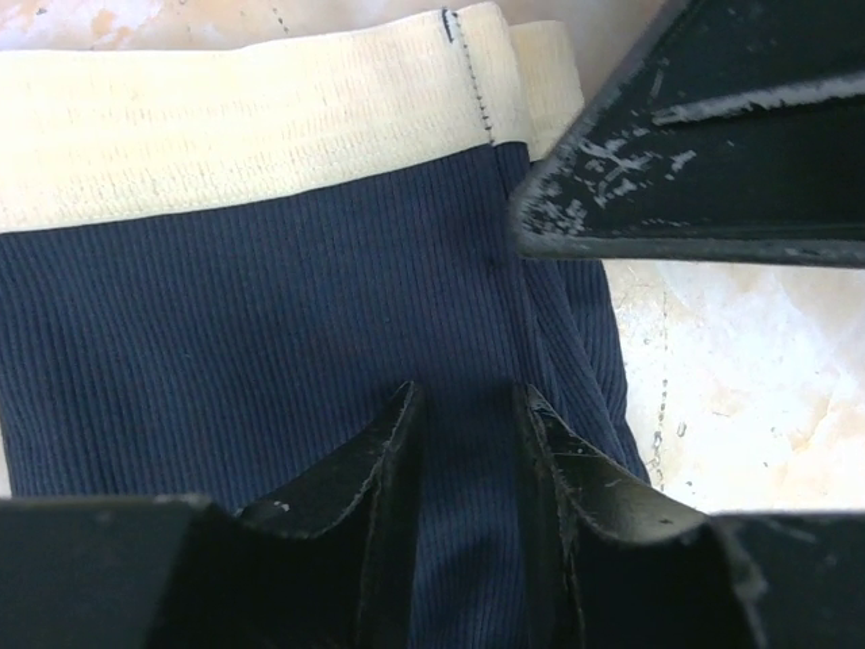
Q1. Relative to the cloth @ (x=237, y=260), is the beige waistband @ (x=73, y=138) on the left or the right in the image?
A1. Left

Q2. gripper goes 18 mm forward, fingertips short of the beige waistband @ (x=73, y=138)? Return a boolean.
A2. True

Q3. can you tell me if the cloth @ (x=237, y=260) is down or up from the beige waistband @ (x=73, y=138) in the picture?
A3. Down

